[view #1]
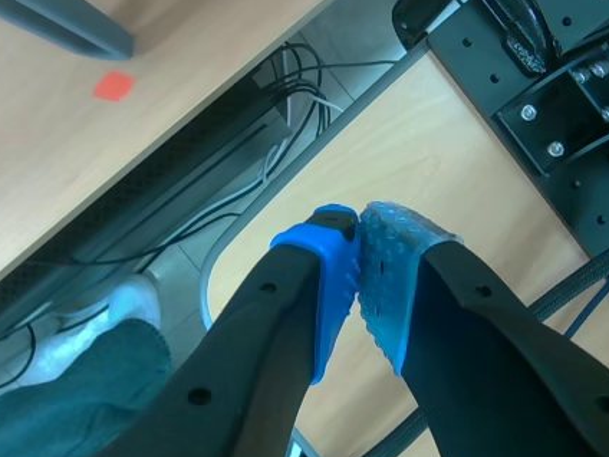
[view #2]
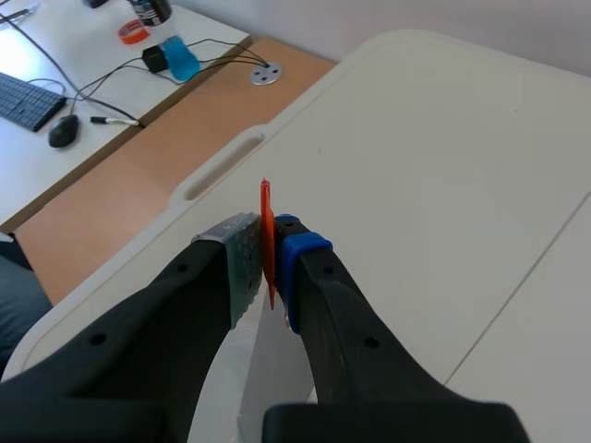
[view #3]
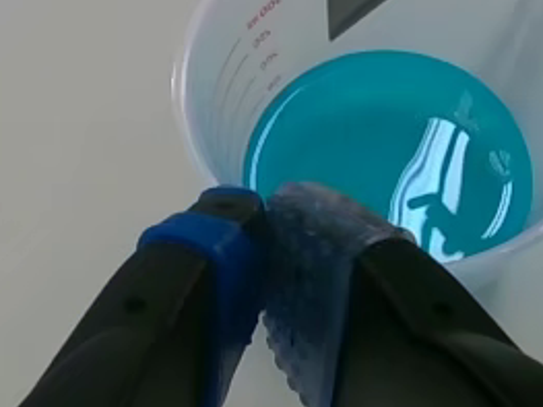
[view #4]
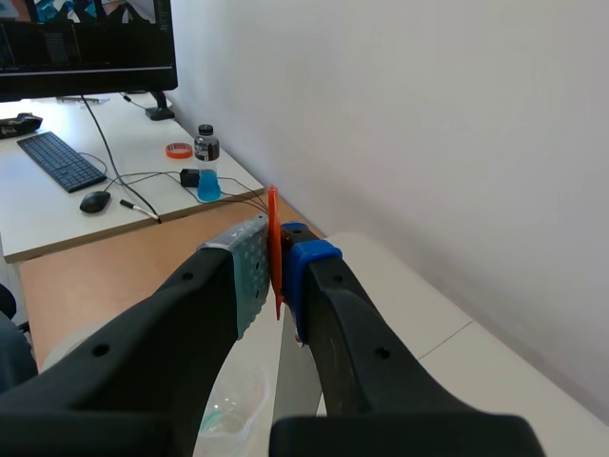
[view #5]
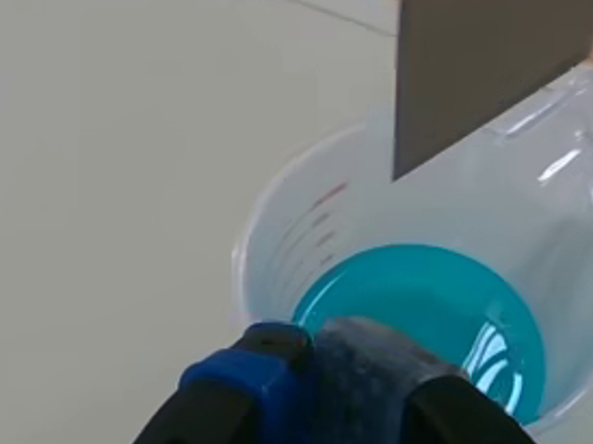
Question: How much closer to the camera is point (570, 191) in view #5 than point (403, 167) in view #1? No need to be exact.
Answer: 147 mm

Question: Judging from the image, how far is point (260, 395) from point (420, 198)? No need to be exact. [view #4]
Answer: 497 mm

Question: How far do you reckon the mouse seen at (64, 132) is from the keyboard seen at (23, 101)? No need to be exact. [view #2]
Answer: 256 mm

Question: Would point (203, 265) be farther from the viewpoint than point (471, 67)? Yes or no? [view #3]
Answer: No

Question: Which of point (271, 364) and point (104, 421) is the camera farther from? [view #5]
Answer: Point (104, 421)

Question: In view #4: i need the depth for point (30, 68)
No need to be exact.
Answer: 1118 mm

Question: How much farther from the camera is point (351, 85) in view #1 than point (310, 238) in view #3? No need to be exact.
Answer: 896 mm

